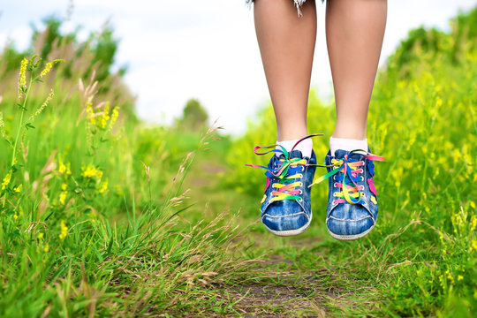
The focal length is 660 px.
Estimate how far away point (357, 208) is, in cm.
114.9
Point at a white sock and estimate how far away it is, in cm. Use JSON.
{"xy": [346, 144], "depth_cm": 117.2}
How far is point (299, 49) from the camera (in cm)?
117.3
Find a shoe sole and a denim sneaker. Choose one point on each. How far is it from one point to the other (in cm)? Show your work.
Shoe sole: at (291, 230), depth ≈ 115.6 cm
Denim sneaker: at (287, 191), depth ≈ 117.4 cm
Offset across the image ≈ 6.8 cm
Depth offset = 117.4 - 115.6 = 1.8 cm
Straight-line distance = √(offset across the image² + depth offset²) = √(6.8² + 1.8²) = 7.0 cm
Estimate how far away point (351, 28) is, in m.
1.139
